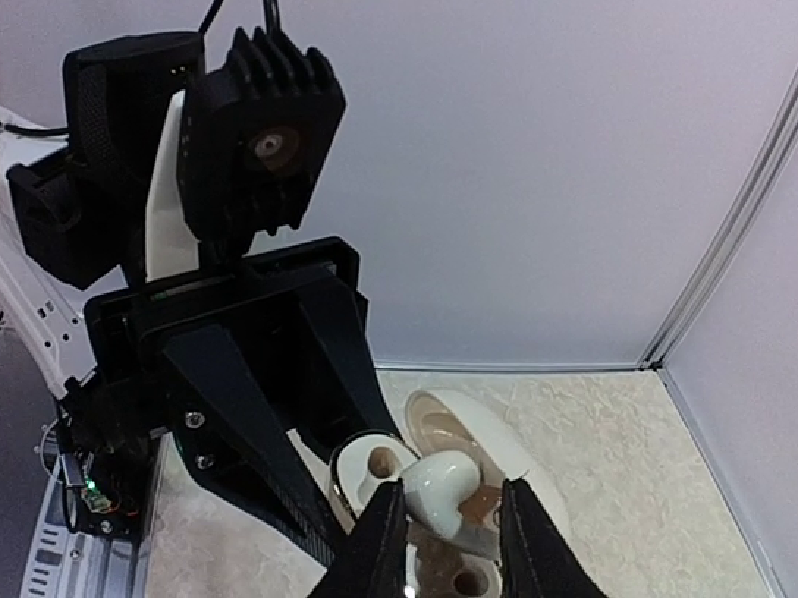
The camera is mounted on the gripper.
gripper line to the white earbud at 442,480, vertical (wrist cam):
0.5 centimetres up.
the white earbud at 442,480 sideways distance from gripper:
0.2 centimetres to the left.
